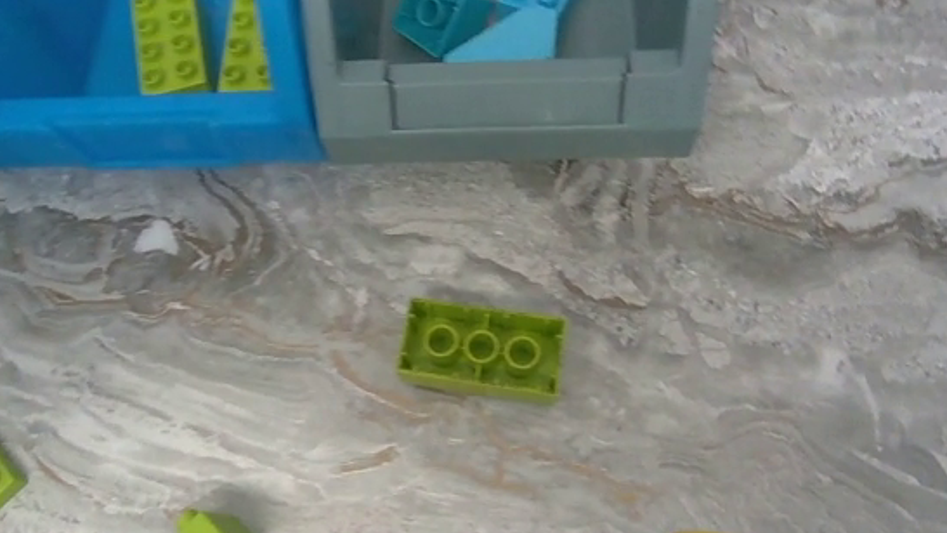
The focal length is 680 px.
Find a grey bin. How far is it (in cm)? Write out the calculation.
Location: (623, 91)
Opposite edges: (306, 29), (713, 29)
Apparent span = 713 - 306 = 407 px
Real span: about 15.1 cm
Depth = focal length * real span / apparent span = 680 * 15.1 / 407 = 25.2 cm
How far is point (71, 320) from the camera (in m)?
0.308
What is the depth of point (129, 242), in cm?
31.9
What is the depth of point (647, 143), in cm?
27.4
